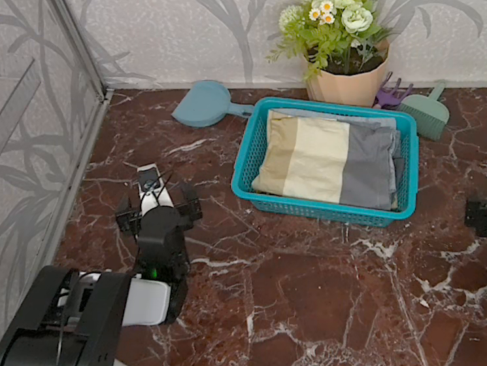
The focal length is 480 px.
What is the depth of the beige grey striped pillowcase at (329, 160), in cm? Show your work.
Edge pixels: (261, 154), (397, 165)
Physical size: about 27.8 cm
Apparent size = sqrt((397 - 261)^2 + (165 - 154)^2) = 136 px
Depth = focal length * physical size / apparent size = 480 * 27.8 / 136 = 98.1 cm
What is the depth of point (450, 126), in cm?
115.3
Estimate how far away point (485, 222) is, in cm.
87.2
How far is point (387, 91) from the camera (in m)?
1.23
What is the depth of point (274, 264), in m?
0.94
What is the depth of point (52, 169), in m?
1.07
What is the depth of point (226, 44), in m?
1.18
